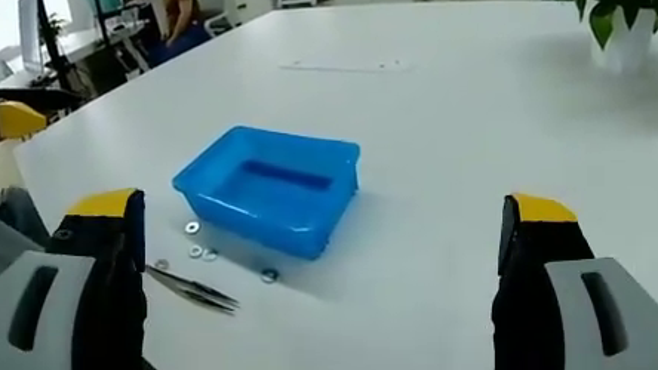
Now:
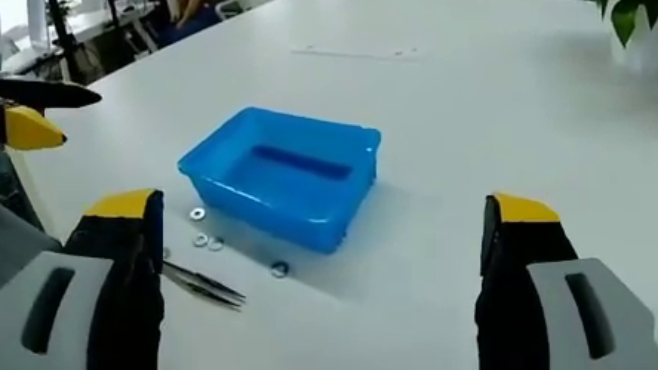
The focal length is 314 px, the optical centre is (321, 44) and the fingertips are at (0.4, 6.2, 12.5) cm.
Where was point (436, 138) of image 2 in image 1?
[418, 147]
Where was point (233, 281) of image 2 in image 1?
[227, 288]
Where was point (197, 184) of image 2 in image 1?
[191, 199]
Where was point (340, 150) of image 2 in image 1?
[322, 163]
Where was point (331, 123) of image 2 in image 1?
[314, 139]
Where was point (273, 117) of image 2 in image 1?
[260, 135]
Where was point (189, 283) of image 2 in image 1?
[185, 291]
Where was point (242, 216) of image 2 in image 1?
[233, 228]
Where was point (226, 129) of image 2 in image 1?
[216, 147]
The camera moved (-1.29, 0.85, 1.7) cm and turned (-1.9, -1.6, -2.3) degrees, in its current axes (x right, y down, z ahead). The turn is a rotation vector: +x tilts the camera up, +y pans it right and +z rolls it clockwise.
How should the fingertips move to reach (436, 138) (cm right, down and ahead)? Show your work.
Match in image 1: (418, 147)
Lens distortion: too large to triangulate
Depth by eye ≈ 33.1 cm
Right of the camera ≈ 13.2 cm
Down from the camera ≈ 10.8 cm
From the fingertips = (right, down, depth) - fingertips = (13.2, 10.8, 33.1) - (0.4, 6.2, 12.5) = (12.8, 4.6, 20.6) cm
Between the fingers? no
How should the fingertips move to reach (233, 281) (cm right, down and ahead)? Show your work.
Match in image 1: (227, 288)
Lens distortion: too large to triangulate
Depth by eye ≈ 18.8 cm
Right of the camera ≈ -6.9 cm
Down from the camera ≈ 18.8 cm
From the fingertips = (right, down, depth) - fingertips = (-6.9, 18.8, 18.8) - (0.4, 6.2, 12.5) = (-7.3, 12.6, 6.3) cm
Between the fingers? no
